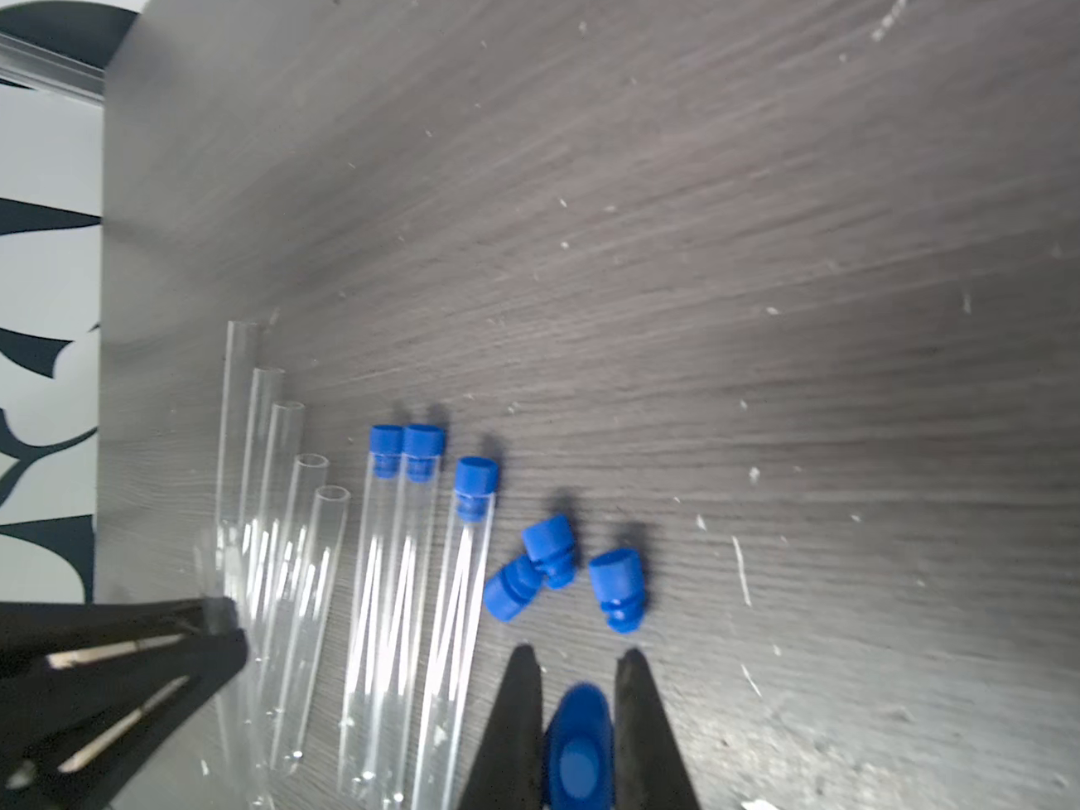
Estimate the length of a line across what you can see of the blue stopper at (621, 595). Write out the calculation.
Real size ≈ 2.4 cm
Opposite edges: (611, 552), (631, 631)
Apparent size = √((631 − 611)² + (631 − 552)²) = 81 px
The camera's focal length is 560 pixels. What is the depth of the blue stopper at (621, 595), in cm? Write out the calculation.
Depth = focal length × real size / apparent size = 560 × 2.4 / 81 = 16.6 cm
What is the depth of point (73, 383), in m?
0.64
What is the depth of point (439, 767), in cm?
23.4
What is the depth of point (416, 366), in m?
0.26
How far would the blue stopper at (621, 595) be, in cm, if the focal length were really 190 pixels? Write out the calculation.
Depth = focal length × real size / apparent size = 190 × 2.4 / 81 = 5.6 cm
